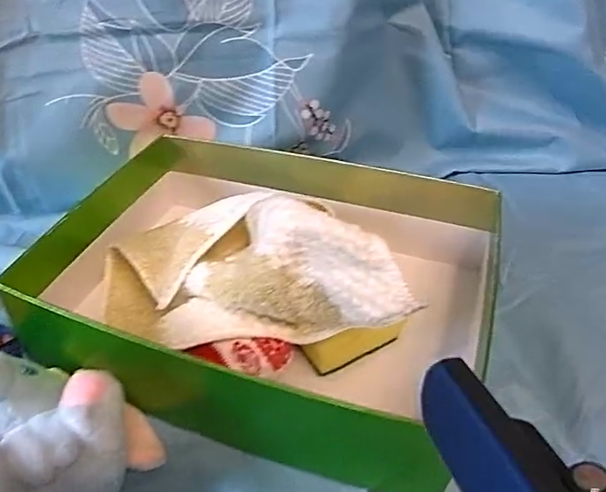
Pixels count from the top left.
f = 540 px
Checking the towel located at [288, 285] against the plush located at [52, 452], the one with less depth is the plush.
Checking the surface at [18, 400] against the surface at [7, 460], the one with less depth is the surface at [7, 460].
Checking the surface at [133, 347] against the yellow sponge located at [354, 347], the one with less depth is the surface at [133, 347].
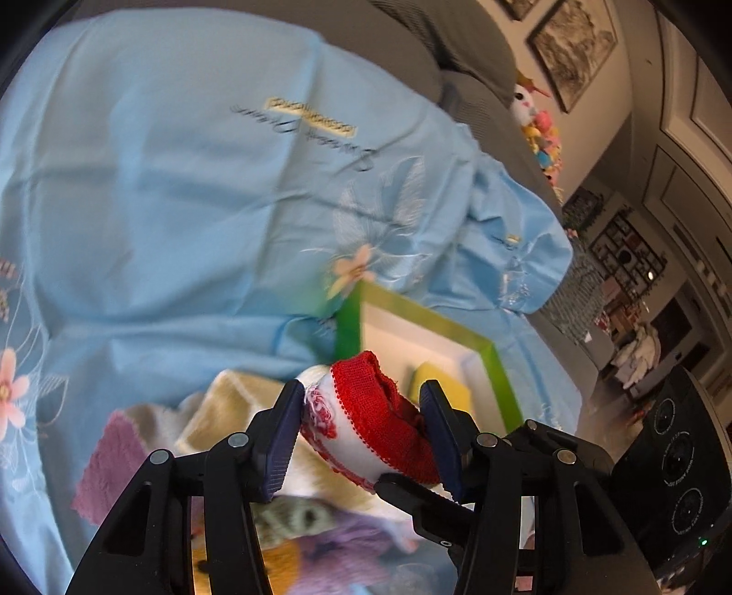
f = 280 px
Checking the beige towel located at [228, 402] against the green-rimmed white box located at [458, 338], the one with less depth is the beige towel.
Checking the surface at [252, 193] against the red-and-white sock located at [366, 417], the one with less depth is the red-and-white sock located at [366, 417].
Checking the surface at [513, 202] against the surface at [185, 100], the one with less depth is the surface at [185, 100].
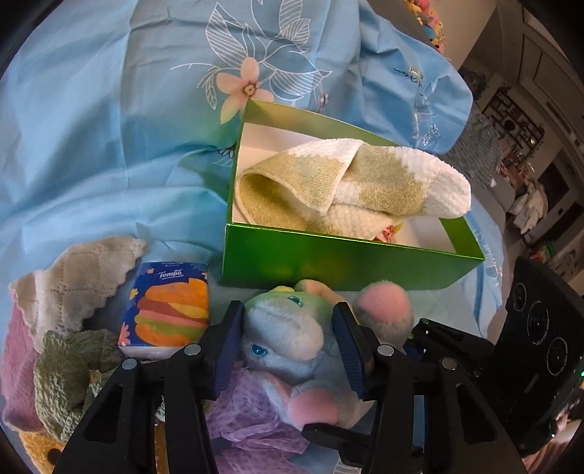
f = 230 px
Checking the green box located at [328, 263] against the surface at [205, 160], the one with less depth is the green box located at [328, 263].
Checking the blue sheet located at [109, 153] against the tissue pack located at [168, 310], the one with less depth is the tissue pack.
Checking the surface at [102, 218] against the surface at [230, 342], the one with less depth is the surface at [230, 342].
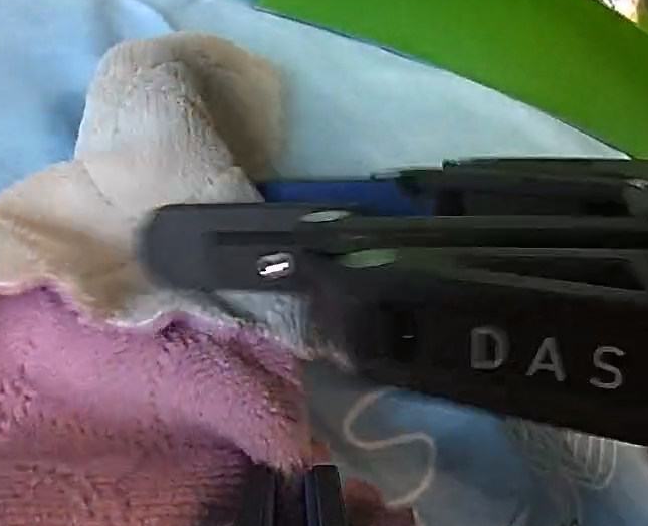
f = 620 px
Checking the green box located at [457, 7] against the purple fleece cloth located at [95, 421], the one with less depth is the purple fleece cloth.
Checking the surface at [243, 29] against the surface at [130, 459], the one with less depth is the surface at [130, 459].
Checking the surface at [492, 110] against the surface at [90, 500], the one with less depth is the surface at [90, 500].
